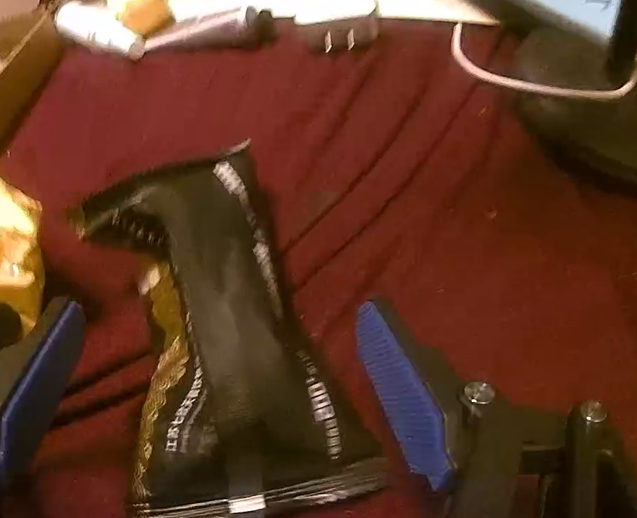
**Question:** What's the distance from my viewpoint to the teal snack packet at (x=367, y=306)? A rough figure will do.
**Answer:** I don't see the teal snack packet anywhere in the frame.

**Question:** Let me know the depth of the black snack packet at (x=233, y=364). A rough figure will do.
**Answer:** Approx. 120 millimeters

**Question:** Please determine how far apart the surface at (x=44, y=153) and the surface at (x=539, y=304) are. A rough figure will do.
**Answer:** Approx. 262 millimeters

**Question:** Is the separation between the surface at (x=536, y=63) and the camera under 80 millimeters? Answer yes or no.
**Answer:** No

